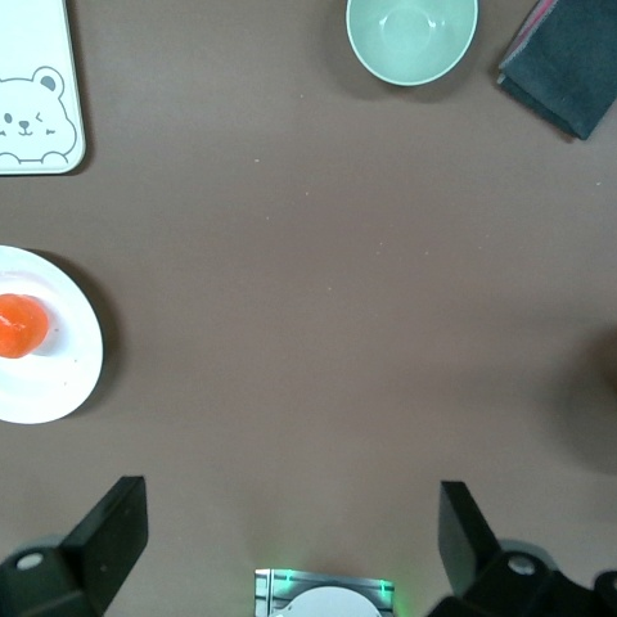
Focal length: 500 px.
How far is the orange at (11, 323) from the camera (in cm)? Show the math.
Physical span ≈ 7.5 cm
Edges: (11, 293), (11, 357)
Apparent span = 357 - 293 = 64 px
Depth = focal length · physical span / apparent span = 500 · 7.5 / 64 = 58.6 cm
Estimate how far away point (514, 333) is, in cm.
58.6
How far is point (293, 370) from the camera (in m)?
0.62
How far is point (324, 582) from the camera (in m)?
0.70
